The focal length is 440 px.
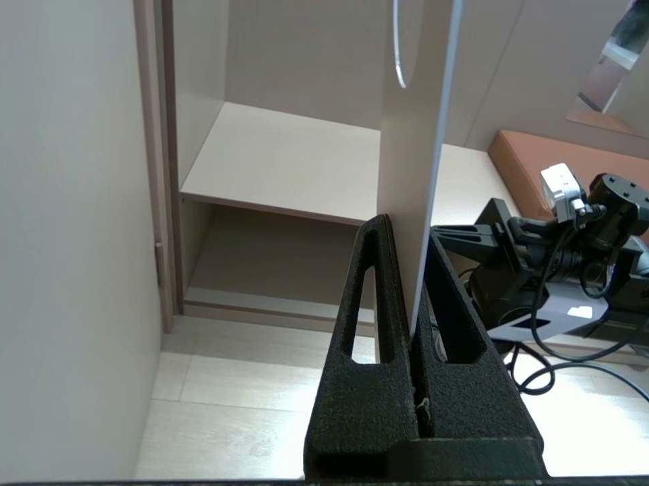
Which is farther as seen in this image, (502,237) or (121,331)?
(121,331)

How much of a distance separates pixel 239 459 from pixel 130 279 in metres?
0.452

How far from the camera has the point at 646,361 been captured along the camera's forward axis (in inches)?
48.97

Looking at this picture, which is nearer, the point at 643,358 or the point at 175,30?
the point at 175,30

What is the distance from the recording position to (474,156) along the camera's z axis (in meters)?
1.237

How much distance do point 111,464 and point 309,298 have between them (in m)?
0.606

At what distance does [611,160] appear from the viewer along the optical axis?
122.3 cm

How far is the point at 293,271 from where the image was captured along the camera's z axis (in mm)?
1265

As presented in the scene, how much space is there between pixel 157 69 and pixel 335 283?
0.706 m

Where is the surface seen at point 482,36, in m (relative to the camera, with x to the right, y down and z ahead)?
(0.388, -0.506, 1.059)

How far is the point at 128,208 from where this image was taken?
733 mm

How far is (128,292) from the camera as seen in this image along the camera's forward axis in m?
0.767

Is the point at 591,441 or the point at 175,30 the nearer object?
the point at 175,30

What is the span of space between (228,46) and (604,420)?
1.412 m

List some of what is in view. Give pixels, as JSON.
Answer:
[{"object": "sign", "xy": [410, 134]}]

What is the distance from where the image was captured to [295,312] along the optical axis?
1161mm

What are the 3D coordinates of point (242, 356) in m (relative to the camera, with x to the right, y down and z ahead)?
(-0.199, 0.281, 1.103)

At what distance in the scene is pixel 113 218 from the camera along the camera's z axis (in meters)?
0.665
